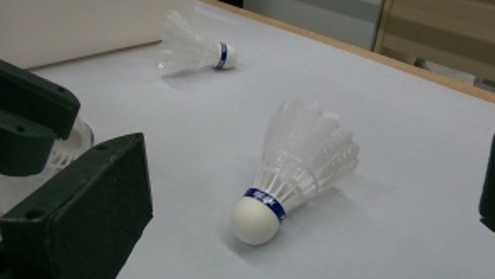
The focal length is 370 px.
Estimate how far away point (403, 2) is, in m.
1.44
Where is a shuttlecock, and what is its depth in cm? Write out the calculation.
Location: (309, 155)
Edge pixels: (231, 223), (336, 118)
Size in the image = sqrt((336 - 231)**2 + (223 - 118)**2) = 148 px
True size ~ 7.9 cm
Distance = focal length * true size / size in the image = 370 * 7.9 / 148 = 19.8 cm
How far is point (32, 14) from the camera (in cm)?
31.7
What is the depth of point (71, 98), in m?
0.17
